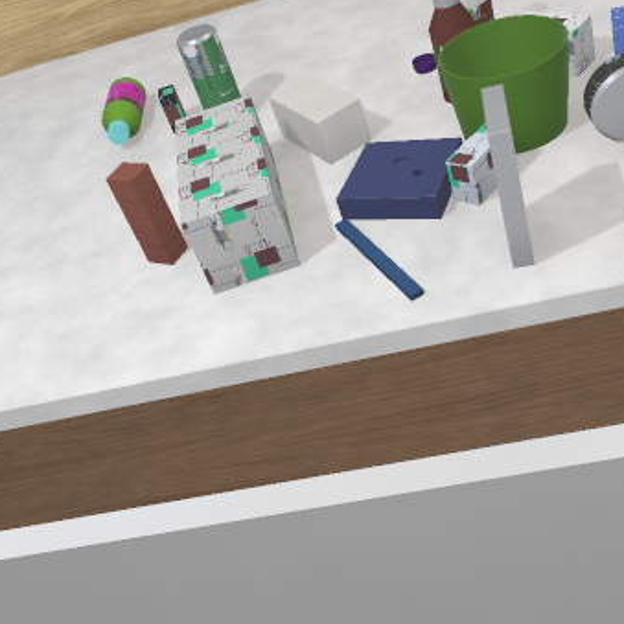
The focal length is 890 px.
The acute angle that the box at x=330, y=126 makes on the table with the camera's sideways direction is 58°.
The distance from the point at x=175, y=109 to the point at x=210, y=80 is 0.09 m.
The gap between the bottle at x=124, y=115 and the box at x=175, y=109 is 0.04 m.
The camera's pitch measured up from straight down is 51°.
